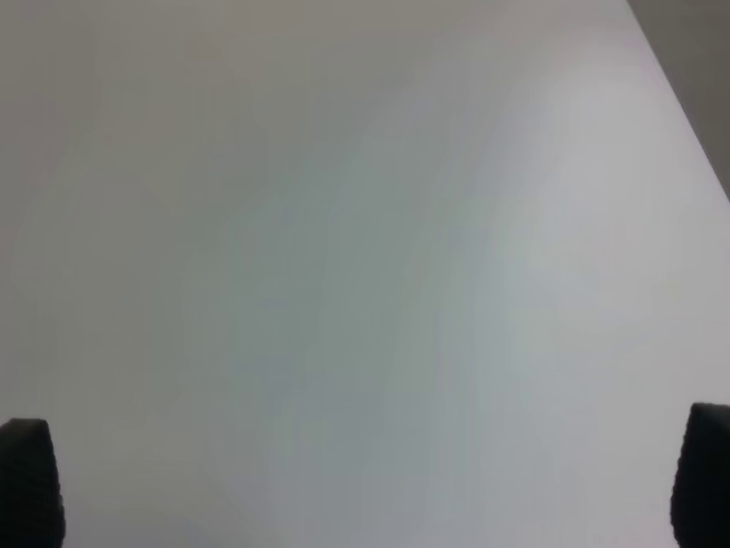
Could you estimate how far the spot at pixel <151, 455> is from the camera? A rough figure will do. Reply in plain English.
=> In camera coordinates, the spot at pixel <151, 455> has a depth of 33 cm.
Does the camera see the spot at pixel <622, 159> at a greater distance than the spot at pixel <122, 494>?
=> Yes
Which is the more faraway one, the spot at pixel <580, 297> or the spot at pixel <352, 149>? Reply in plain English.
=> Between the spot at pixel <580, 297> and the spot at pixel <352, 149>, the object deeper in the scene is the spot at pixel <352, 149>.
The spot at pixel <472, 126> vs the spot at pixel <79, 290>: is the first one nearer the camera?
=> No
How far would I have to move to get from the spot at pixel <622, 159> to the spot at pixel <472, 126> in a straight line? A rough figure will do. Reply in plain English.
=> In the real scene, the spot at pixel <622, 159> and the spot at pixel <472, 126> are separated by 9 cm, point to point.
Compute the norm of the vector from the spot at pixel <122, 494> to the spot at pixel <352, 149>. A rough figure will do. Reply in plain English.
=> Straight-line distance, the spot at pixel <122, 494> to the spot at pixel <352, 149>: 24 cm.
If I drew a straight line from the spot at pixel <580, 297> to the spot at pixel <79, 290>, how long would it be? A rough figure will do. Reply in plain English.
=> Taking depth into account, the spot at pixel <580, 297> and the spot at pixel <79, 290> are 25 cm apart.
